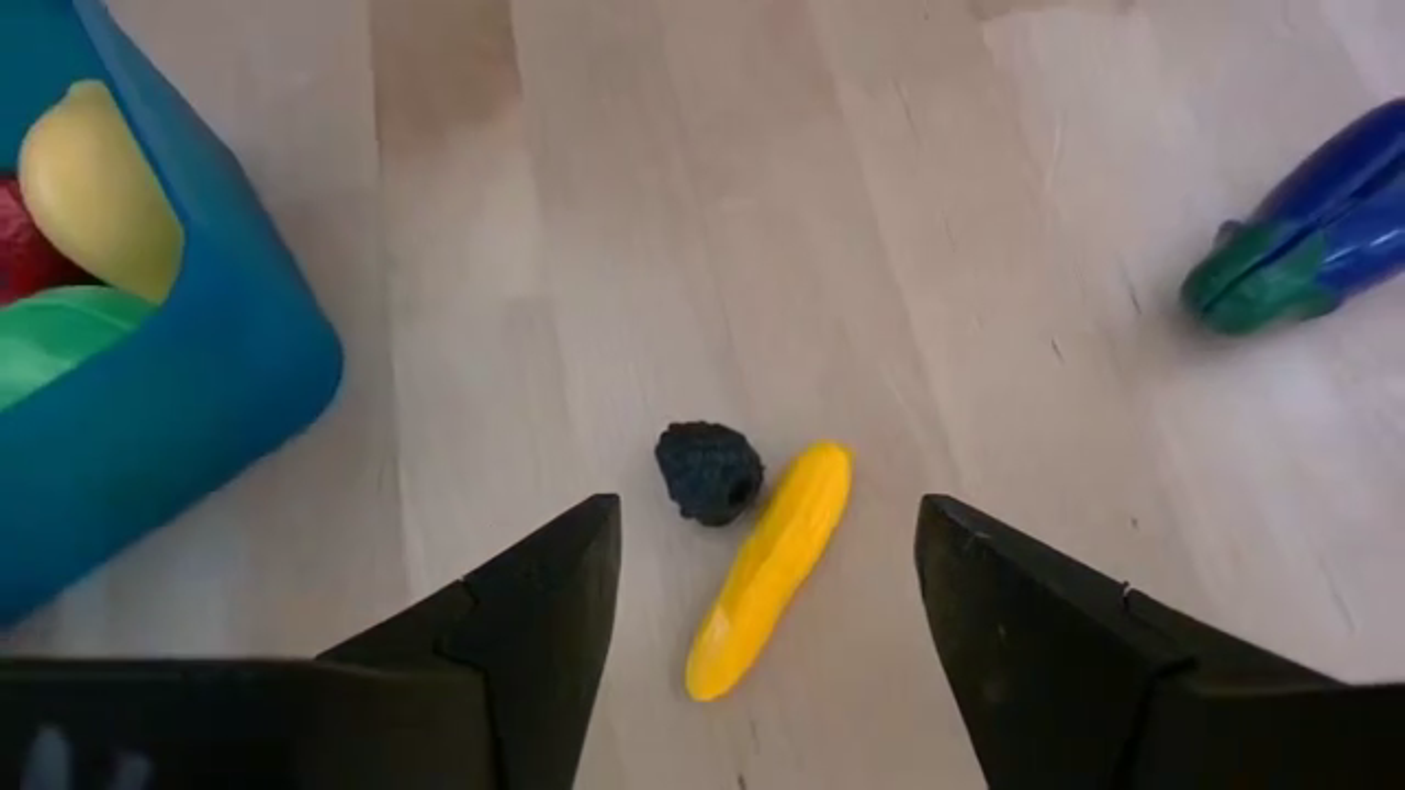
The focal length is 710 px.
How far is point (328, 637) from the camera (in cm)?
17.4
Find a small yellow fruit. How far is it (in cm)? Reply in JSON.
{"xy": [782, 549], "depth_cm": 15.8}
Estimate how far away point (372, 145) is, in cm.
21.8
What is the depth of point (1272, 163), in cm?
19.0
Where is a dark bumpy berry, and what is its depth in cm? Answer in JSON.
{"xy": [710, 461], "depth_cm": 15.9}
